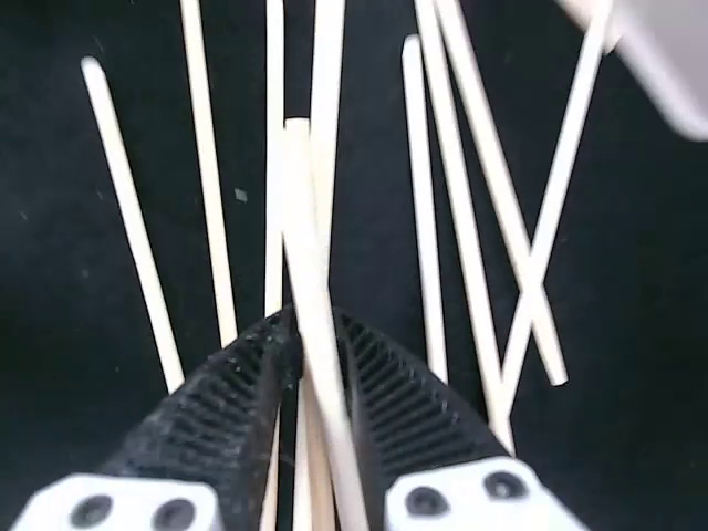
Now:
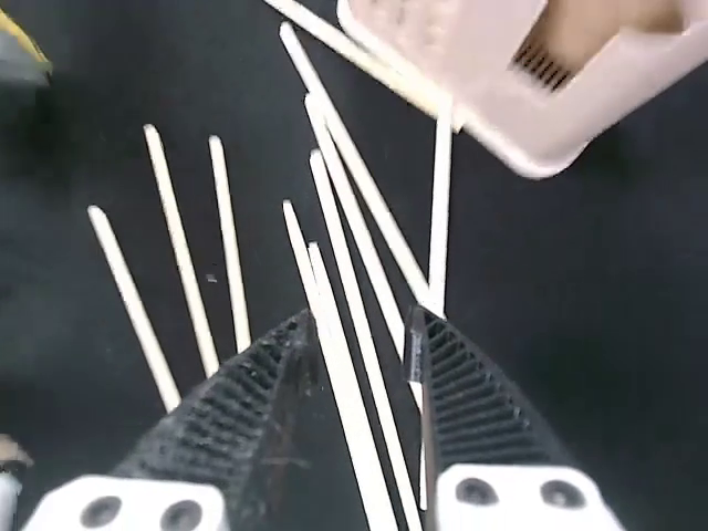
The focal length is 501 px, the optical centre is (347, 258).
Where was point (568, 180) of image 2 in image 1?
out of view
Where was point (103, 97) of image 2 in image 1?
out of view
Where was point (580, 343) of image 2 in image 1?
out of view
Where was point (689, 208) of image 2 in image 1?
out of view
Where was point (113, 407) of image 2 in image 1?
[90, 358]
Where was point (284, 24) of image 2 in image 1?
out of view
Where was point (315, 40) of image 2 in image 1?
out of view
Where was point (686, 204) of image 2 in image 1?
out of view
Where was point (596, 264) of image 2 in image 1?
out of view
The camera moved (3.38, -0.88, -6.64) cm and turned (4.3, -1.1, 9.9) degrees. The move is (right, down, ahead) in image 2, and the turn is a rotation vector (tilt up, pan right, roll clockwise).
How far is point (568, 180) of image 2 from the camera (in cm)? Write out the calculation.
Match in image 1: out of view, so can't triangulate
Depth by eye ≈ 25.5 cm
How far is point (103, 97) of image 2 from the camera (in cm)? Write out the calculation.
Match in image 1: out of view, so can't triangulate
Depth by eye ≈ 25.2 cm
